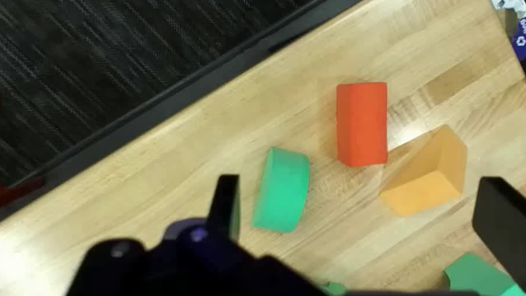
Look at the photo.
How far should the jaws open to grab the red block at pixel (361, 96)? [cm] 4.6
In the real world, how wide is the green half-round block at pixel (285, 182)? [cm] 4.2
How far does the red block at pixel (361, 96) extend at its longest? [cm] 7.5
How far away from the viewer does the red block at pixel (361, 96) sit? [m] 0.384
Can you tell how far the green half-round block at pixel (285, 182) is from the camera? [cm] 38.3
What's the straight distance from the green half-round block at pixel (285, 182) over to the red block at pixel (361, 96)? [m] 0.102
